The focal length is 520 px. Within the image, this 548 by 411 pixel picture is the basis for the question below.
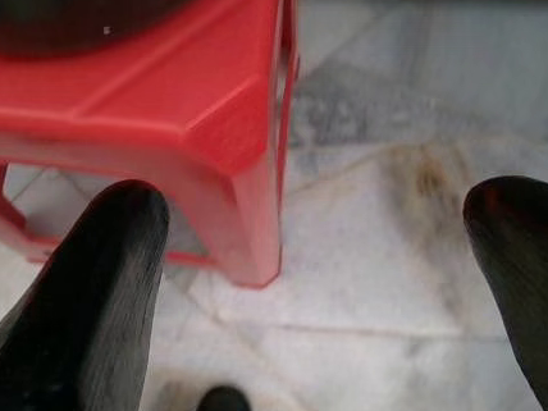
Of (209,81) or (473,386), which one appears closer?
(209,81)

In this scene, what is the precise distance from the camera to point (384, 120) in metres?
0.735

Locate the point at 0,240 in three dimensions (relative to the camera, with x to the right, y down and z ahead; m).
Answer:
(-0.288, 0.037, 0.529)

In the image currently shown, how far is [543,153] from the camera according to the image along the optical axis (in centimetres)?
74.5

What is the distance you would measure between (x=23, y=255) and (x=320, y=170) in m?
0.396

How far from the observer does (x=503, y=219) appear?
0.295 feet

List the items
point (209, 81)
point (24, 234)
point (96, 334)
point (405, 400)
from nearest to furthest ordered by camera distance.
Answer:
point (96, 334), point (209, 81), point (24, 234), point (405, 400)

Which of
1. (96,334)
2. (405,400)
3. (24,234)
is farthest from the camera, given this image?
(405,400)

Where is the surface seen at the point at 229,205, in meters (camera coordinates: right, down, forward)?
(-0.026, 0.000, 0.303)

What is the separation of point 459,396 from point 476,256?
0.623 meters

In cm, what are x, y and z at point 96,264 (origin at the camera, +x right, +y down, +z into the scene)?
(-2.4, 0.8, 6.9)

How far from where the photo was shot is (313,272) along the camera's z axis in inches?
26.71

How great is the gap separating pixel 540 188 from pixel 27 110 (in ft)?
0.728

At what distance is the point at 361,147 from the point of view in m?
0.723

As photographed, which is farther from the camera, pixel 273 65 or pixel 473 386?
pixel 473 386

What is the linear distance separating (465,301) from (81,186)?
0.524 metres

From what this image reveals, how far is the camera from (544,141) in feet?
2.463

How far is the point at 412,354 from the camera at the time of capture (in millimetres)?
662

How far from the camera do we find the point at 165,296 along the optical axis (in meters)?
0.662

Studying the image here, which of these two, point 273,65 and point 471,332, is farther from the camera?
point 471,332

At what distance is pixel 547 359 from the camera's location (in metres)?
0.082

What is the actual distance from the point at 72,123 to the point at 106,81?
0.026 meters

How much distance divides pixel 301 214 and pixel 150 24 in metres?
0.495
